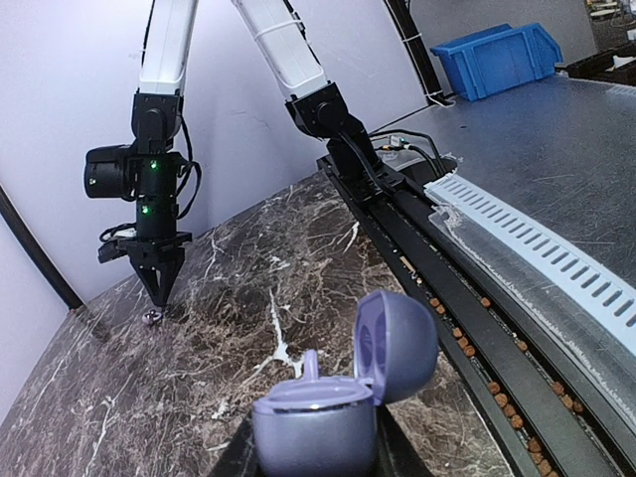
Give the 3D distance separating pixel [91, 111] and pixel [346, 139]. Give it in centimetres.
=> Looks like 55.3 cm.
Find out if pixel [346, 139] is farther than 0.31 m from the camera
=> Yes
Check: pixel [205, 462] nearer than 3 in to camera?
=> No
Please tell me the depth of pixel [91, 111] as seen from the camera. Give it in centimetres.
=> Pixel [91, 111] sits about 58.8 cm away.
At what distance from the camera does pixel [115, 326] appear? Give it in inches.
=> Roughly 18.8 in from the viewpoint.
